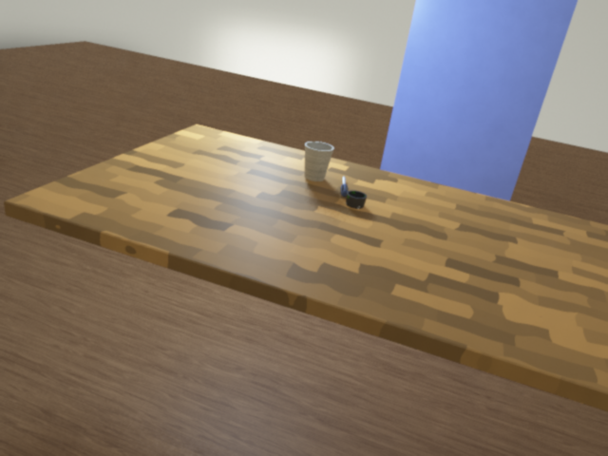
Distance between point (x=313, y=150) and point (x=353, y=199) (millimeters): 161 millimetres
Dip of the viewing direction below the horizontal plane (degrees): 26°
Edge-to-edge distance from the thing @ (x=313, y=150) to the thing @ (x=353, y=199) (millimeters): 109 millimetres
